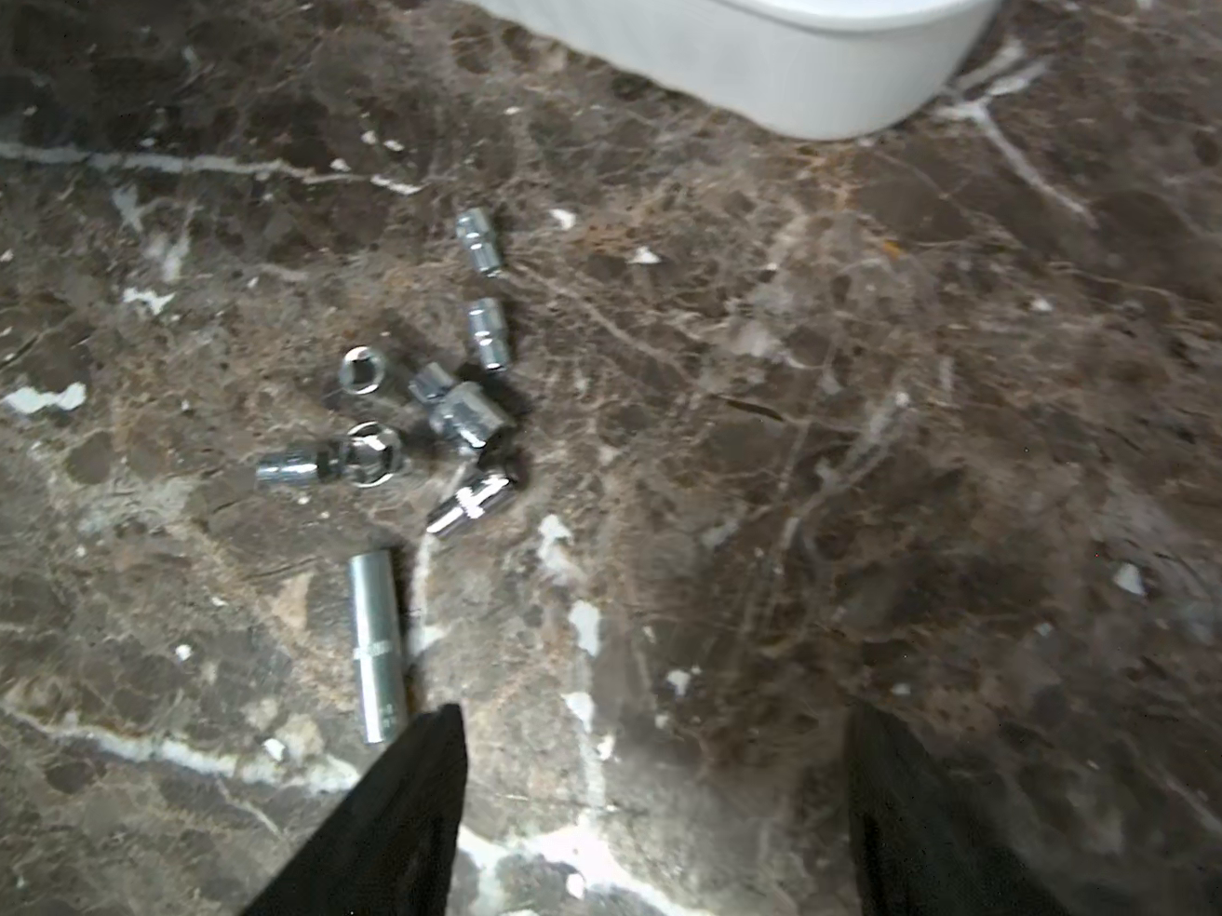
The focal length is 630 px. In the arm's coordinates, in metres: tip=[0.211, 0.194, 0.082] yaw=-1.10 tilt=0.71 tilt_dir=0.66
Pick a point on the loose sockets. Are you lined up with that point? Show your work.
Loose sockets: pixel (472, 420)
Where the gripper would land if lowered straight down: (693, 651)
Error right in the picture ≈ -0.057 m
Error up in the picture ≈ 0.055 m
Picture right, in the arm's axes = (cos(yaw), sin(yaw)) = (cos(-1.10), sin(-1.10)) = (0.454, -0.891)
Picture up, in the arm's axes = (-sin(yaw), cos(yaw)) = (0.891, 0.454)
Move = error right × picture right + error up × picture up = -0.057 × (0.454, -0.891) + 0.055 × (0.891, 0.454) = (0.023, 0.076) m
New position = tip + move = (0.211, 0.194) + (0.023, 0.076) = (0.234, 0.270) m
Length of the move = √(0.023² + 0.076²) = 0.079 m
Lined up (within 0.02 m)? 0.079 ≥ 0.02, so no
